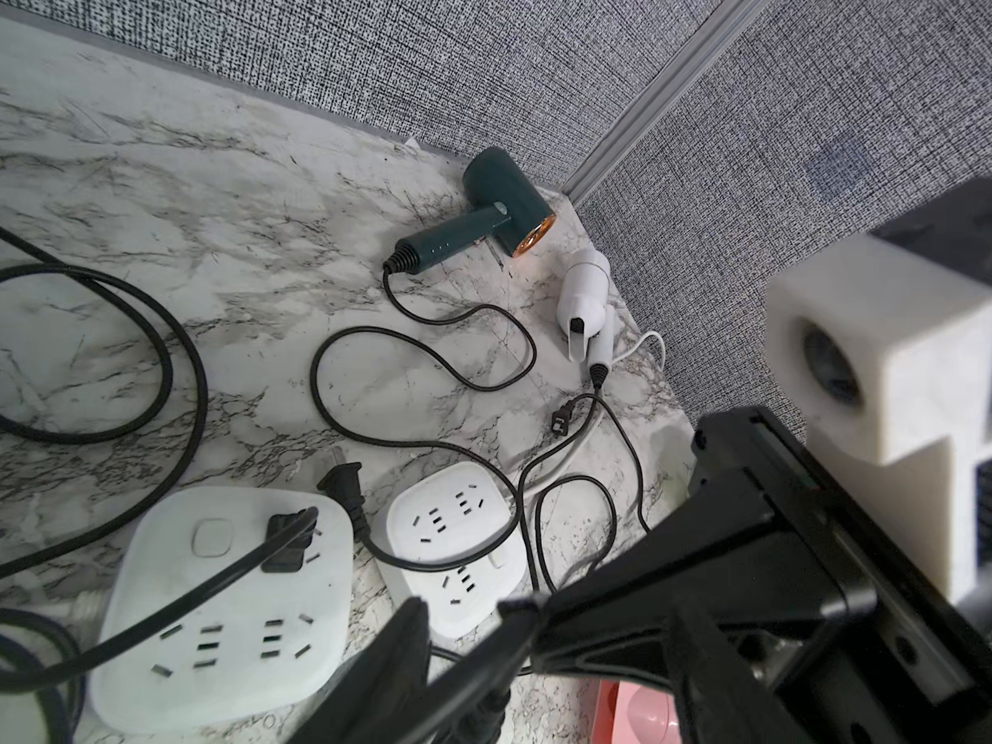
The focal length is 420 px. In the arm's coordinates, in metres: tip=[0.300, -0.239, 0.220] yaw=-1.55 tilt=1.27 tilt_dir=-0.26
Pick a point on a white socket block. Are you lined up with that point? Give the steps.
White socket block: at (250, 655)
Where the gripper would land if lowered vertically: (527, 618)
Gap right in the picture ~ -0.023 m
Gap up in the picture ~ 0.009 m (measured in the arm's xy plane; from this camera angle, the point appears below the landing spot)
Picture right, in the arm's axes = (cos(yaw), sin(yaw)) = (cos(-1.55), sin(-1.55)) = (0.021, -1.000)
Picture up, in the arm's axes = (-sin(yaw), cos(yaw)) = (1.000, 0.021)
Move = gap right * picture right + gap up * picture up = -0.023 * (0.021, -1.000) + 0.009 * (1.000, 0.021) = (0.009, 0.023) m
New position = tip + move = (0.300, -0.239) + (0.009, 0.023) = (0.309, -0.216) m
Length of the move = sqrt(0.009**2 + 0.023**2) = 0.025 m
Lined up (within 0.02 m)? 0.025 >= 0.02, so no
